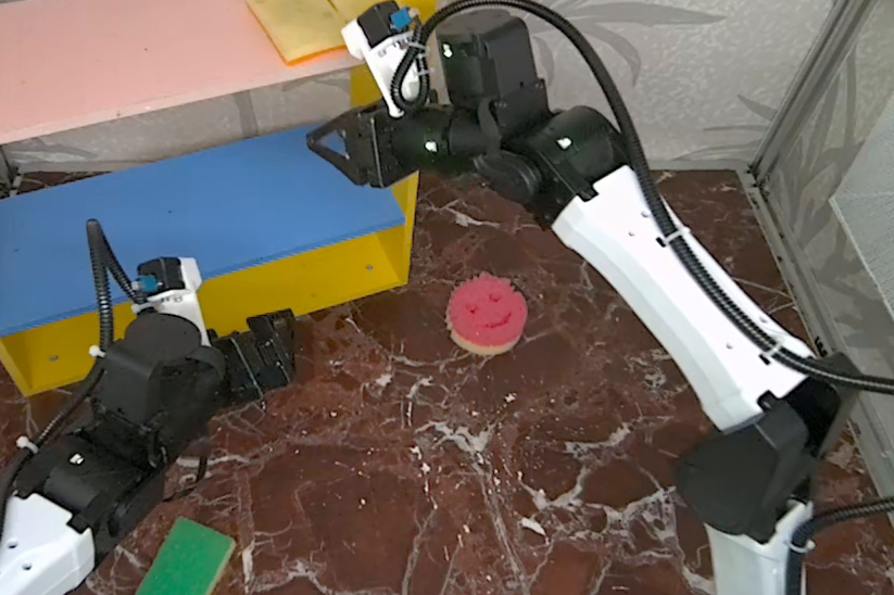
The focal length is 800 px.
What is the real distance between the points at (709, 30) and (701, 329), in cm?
73.7
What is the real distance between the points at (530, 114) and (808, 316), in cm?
72.0
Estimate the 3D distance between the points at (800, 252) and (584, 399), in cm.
46.7
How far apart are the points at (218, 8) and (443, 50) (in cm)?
30.2
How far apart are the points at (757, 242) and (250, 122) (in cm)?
76.6
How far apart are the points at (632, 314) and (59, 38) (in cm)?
78.3
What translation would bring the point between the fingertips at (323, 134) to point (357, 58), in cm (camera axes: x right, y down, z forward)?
3.2, -5.4, -7.9
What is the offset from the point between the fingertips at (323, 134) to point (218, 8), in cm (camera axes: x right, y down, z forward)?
-10.7, -13.4, 5.1
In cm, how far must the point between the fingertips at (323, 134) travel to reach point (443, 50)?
18.6
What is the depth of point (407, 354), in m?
1.031
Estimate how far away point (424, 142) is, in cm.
66.0
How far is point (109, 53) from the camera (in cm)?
77.6
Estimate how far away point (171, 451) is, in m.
0.619
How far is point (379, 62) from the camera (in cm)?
67.5
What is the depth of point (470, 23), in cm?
60.1
